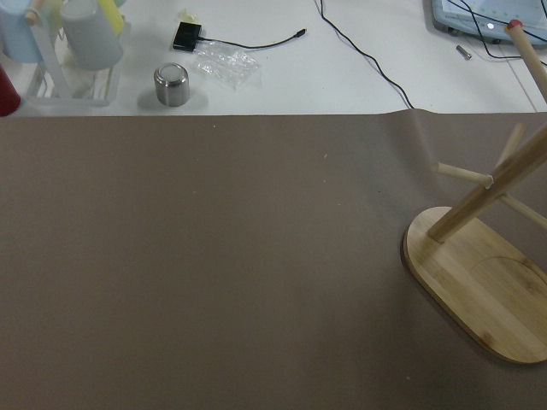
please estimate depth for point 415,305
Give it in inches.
18.4
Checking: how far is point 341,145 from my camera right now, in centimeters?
57.0
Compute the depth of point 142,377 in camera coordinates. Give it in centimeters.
39.3
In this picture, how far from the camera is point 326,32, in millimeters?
849
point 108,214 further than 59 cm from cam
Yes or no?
No.
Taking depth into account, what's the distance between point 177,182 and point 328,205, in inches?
7.7
